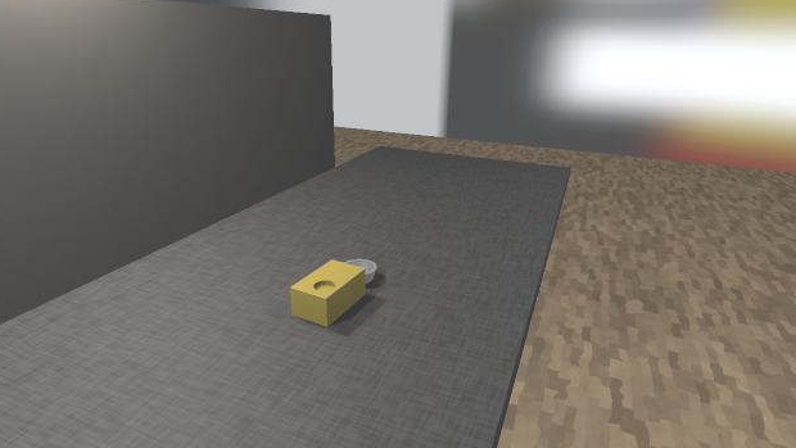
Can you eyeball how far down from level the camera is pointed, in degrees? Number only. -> 22
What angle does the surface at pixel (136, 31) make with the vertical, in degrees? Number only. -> 0
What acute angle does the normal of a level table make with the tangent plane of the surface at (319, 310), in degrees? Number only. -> 0
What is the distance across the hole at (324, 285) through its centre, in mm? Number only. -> 27
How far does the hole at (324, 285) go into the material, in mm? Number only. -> 6
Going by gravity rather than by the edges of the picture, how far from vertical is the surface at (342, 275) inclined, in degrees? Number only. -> 89
